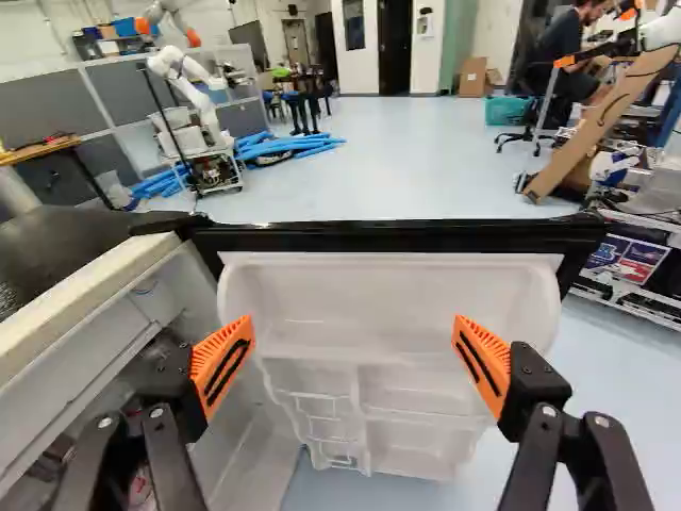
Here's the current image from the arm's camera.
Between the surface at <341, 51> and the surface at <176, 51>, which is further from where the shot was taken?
surface at <341, 51>
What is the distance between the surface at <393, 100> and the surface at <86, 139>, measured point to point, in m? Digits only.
5.52
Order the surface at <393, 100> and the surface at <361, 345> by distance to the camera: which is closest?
surface at <361, 345>
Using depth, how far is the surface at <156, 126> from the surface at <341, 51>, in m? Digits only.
5.95
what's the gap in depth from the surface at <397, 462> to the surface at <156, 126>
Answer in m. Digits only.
1.29
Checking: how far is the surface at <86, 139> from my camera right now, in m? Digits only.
2.14
